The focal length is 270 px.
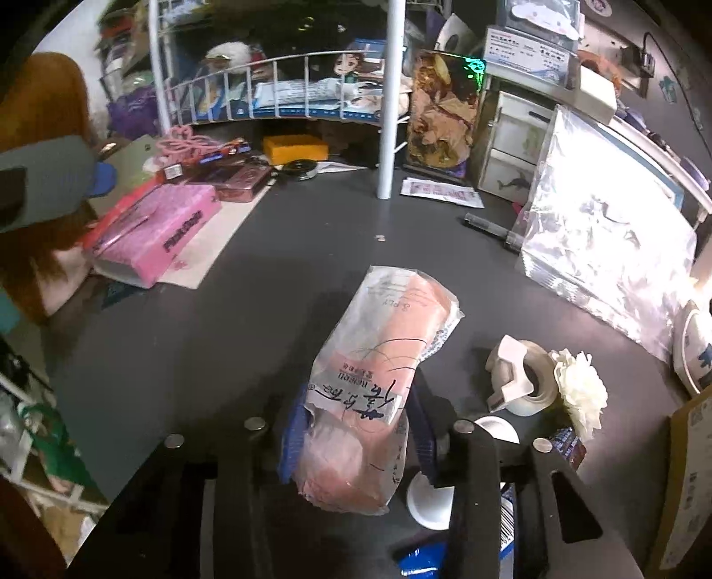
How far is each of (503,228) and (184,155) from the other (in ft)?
1.160

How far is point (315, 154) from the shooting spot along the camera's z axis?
29.3 centimetres

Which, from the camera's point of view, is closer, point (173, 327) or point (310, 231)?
point (173, 327)

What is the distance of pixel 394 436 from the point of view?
0.091 metres

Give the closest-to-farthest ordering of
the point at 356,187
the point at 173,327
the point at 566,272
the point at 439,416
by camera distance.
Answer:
the point at 439,416 → the point at 173,327 → the point at 566,272 → the point at 356,187

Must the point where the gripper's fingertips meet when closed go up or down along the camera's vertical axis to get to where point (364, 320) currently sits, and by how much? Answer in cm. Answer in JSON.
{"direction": "up", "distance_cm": 2.9}

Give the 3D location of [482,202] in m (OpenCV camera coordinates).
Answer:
(0.137, -0.108, 0.257)

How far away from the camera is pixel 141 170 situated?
0.233 meters

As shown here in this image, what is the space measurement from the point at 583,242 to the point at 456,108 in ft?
0.617

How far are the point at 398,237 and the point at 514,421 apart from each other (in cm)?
15.6

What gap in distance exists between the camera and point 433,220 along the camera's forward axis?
230 mm

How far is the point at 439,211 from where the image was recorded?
0.239m

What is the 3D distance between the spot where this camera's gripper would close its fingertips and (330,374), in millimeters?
26

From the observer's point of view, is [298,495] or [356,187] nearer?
[298,495]

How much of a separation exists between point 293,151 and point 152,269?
208 mm

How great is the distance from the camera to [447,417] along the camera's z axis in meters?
0.082

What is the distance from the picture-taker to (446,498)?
85mm

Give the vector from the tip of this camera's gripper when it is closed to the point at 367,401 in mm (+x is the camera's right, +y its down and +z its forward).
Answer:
(4, -1, -32)

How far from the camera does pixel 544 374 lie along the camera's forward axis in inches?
4.81

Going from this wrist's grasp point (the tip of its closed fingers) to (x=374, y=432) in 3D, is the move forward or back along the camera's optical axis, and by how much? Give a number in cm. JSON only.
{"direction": "back", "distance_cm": 3.9}

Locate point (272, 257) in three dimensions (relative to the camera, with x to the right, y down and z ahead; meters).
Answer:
(-0.061, -0.034, 0.194)

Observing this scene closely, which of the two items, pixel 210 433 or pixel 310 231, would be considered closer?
pixel 210 433

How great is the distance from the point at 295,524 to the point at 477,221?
10.04 inches

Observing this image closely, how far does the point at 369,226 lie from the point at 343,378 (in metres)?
0.150

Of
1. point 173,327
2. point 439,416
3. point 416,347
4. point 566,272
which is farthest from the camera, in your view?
point 566,272

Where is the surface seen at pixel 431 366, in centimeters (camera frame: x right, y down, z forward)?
(4.1, 3.4, 14.0)

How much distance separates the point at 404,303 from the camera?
0.382 feet
